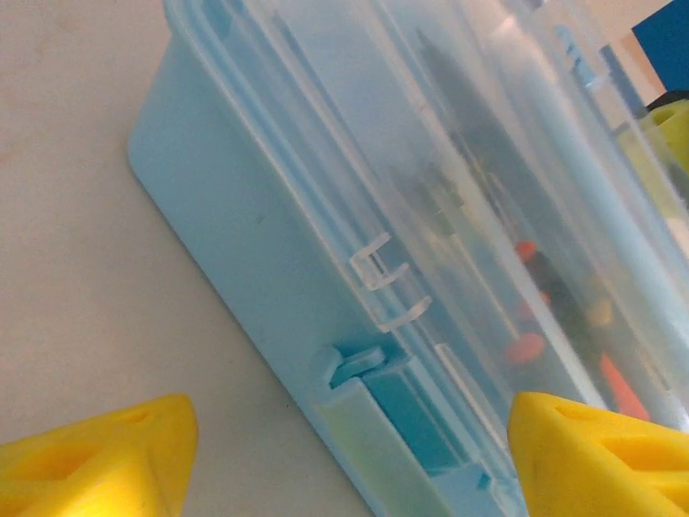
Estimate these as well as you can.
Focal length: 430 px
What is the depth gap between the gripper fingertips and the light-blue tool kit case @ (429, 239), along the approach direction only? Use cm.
3

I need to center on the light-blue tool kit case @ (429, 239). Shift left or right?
right

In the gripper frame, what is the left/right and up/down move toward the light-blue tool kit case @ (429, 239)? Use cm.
right: 2 and up: 3

